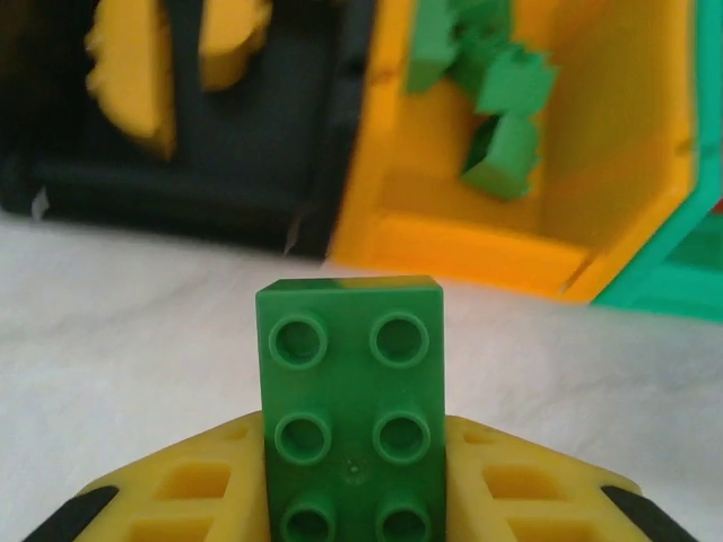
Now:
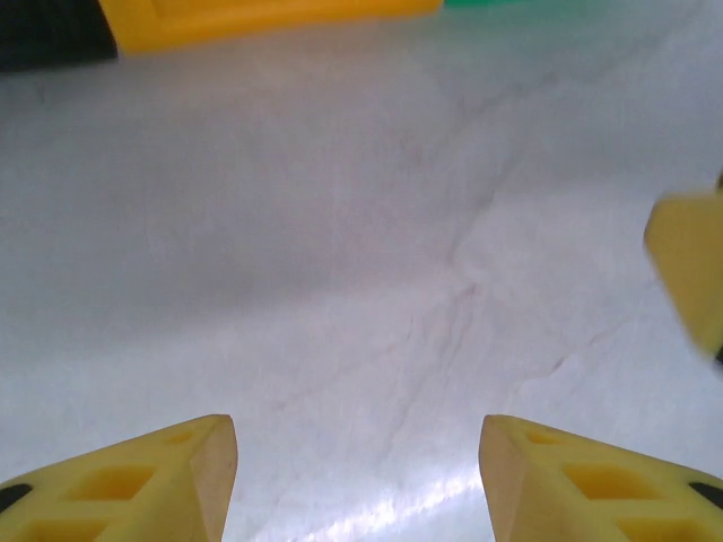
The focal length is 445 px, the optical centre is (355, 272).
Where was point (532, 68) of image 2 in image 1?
[628, 366]
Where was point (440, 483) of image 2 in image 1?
out of view
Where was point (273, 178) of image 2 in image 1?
hidden
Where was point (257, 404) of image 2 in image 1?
out of view
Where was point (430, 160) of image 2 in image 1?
[521, 423]
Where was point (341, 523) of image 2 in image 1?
out of view
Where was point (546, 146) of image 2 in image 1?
[619, 438]
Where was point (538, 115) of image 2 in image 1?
[621, 409]
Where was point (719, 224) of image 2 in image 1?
out of view
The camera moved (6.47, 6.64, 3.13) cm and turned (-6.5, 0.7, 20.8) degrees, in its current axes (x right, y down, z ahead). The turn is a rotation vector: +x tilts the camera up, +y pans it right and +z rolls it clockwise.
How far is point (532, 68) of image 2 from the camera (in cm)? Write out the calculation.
Match in image 1: (628, 366)
Lens distortion: small
With the camera's turn undone = (628, 366) rotated by (6.5, -0.7, -20.8) degrees = (626, 215)
Parallax in y = 215 - 68 = 147 px
Pixels from centre = 215 - 272 = -57 px
Depth = (focal length · move down - pixels from centre · move ahead) / parallax = (445 · 6.64 - (-57) · 3.13) / 147 = (2954.8 - (-178.41)) / 147 = 3133.21 / 147 = 21.3 cm
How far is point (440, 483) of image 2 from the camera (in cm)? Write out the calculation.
Match in image 1: out of view, so can't triangulate
Depth ≈ 19.0 cm
